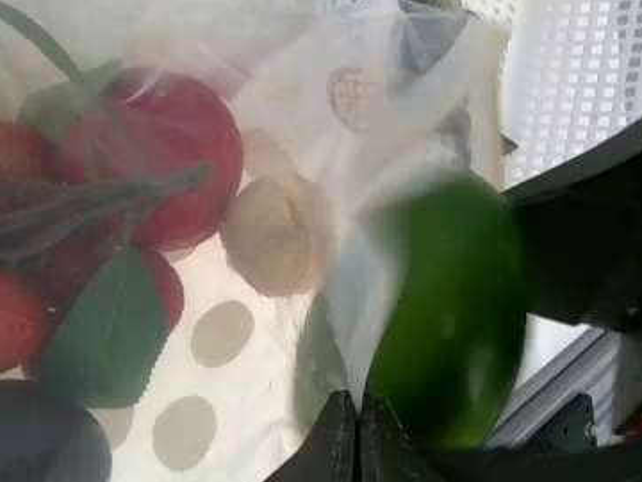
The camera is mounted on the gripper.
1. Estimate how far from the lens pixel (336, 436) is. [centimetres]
approx. 10.9 cm
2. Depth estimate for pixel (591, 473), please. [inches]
approx. 4.5 in
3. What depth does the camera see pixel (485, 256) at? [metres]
approx. 0.176 m
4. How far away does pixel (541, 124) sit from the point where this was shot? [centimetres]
approx. 51.8 cm
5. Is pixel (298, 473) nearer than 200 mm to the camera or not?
yes
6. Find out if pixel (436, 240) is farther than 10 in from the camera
no
